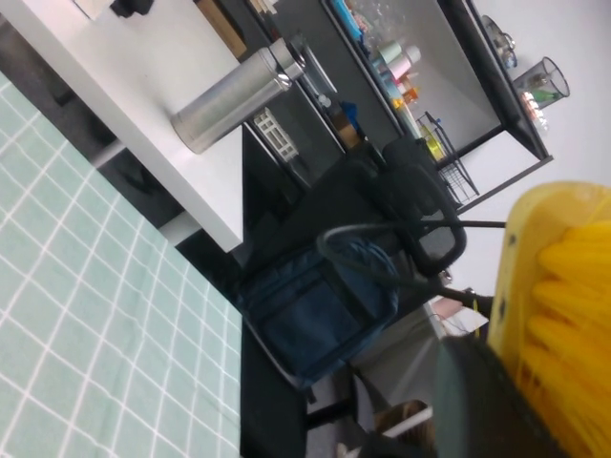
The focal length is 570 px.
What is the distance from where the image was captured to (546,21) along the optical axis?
2301 millimetres

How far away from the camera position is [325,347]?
134.7 centimetres
